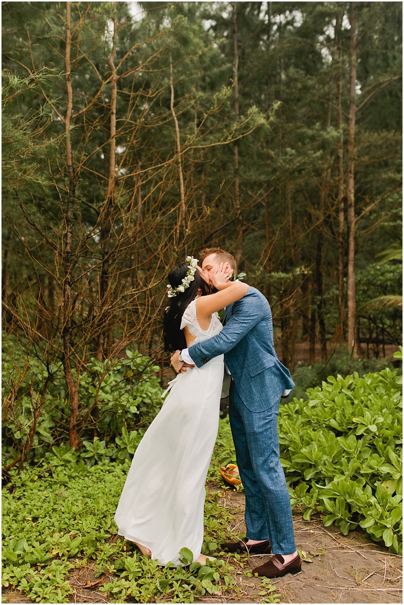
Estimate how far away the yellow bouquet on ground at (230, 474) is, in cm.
419.5
